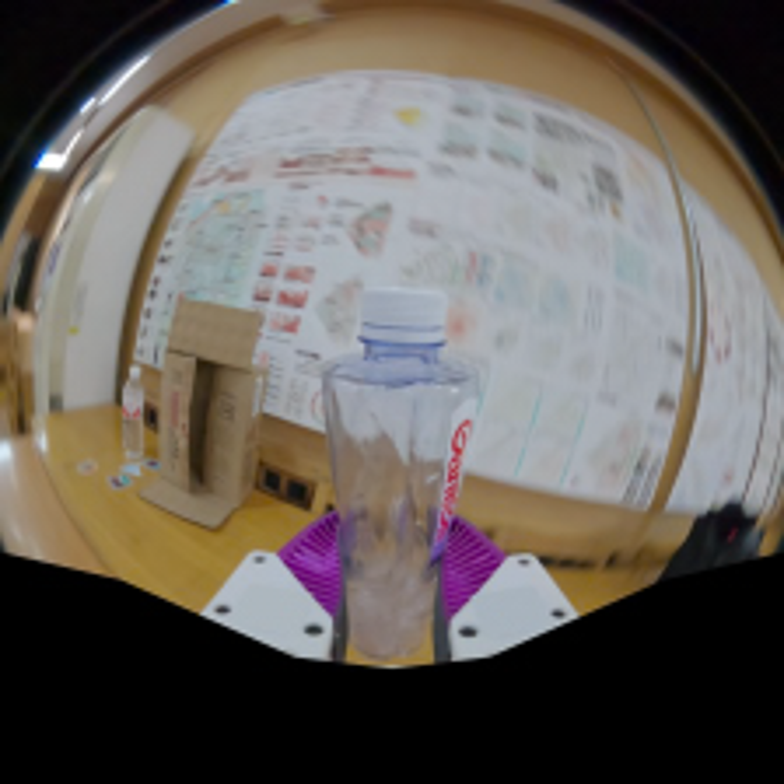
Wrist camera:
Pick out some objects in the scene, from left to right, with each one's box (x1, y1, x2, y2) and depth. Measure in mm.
1. white paper poster: [136, 74, 686, 508], 568 mm
2. brown cardboard box: [140, 301, 266, 528], 552 mm

